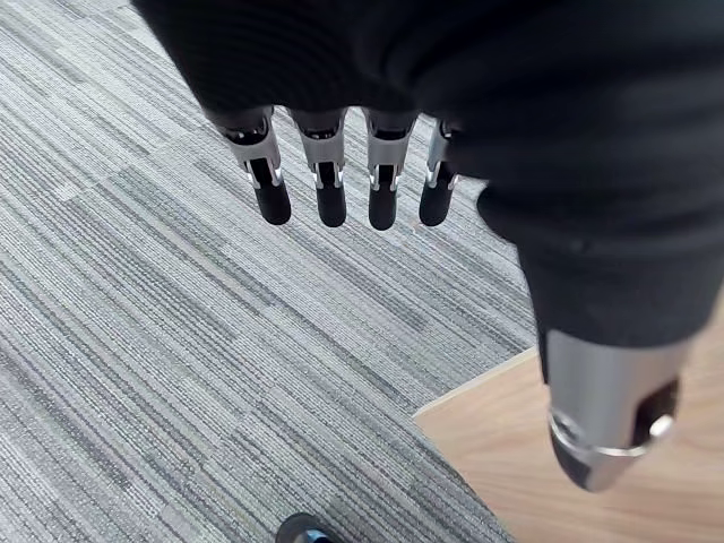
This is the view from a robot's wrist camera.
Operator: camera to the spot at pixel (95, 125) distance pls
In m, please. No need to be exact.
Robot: 0.66 metres.
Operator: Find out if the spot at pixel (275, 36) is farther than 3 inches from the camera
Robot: Nope.
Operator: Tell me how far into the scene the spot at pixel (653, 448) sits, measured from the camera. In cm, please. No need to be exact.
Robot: 17 centimetres.
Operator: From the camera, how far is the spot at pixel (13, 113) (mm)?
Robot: 632 millimetres.
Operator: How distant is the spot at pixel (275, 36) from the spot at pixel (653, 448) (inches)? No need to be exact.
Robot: 9 inches.
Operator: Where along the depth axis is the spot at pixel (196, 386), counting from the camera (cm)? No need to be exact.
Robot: 47 centimetres.
